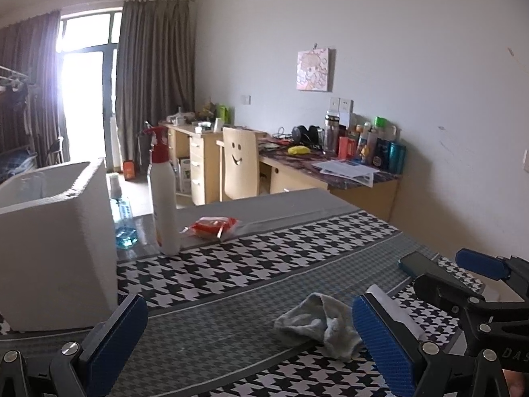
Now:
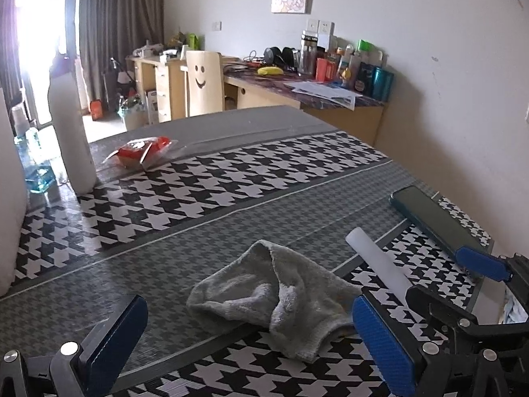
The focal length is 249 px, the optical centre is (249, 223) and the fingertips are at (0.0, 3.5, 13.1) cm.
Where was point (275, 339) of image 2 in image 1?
[327, 347]
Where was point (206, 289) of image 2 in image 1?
[283, 321]
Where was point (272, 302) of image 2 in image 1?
[323, 327]
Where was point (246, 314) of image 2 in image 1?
[311, 332]
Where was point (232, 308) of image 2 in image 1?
[303, 328]
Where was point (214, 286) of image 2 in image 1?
[288, 319]
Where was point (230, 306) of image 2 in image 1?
[302, 328]
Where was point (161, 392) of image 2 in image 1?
[257, 382]
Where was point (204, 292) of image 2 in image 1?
[282, 323]
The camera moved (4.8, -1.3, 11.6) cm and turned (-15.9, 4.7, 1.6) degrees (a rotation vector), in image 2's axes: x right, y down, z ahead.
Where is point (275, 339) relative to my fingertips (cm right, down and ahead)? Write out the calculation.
Same point in image 1: (327, 347)
Lens distortion: too large to triangulate
Estimated depth ≈ 14.4 cm
Right of the camera ≈ 1.7 cm
Down from the camera ≈ 7.3 cm
Offset = (right, down, depth) - fingertips = (1.7, 7.3, 14.4) - (0.0, 3.5, 13.1) = (1.7, 3.8, 1.3) cm
Between the fingers? no
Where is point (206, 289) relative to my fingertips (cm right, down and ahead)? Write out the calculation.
Same point in image 1: (283, 321)
Lens distortion: too large to triangulate
Estimated depth ≈ 16.7 cm
Right of the camera ≈ -3.0 cm
Down from the camera ≈ 4.6 cm
Offset = (right, down, depth) - fingertips = (-3.0, 4.6, 16.7) - (0.0, 3.5, 13.1) = (-3.0, 1.1, 3.6) cm
Between the fingers? no
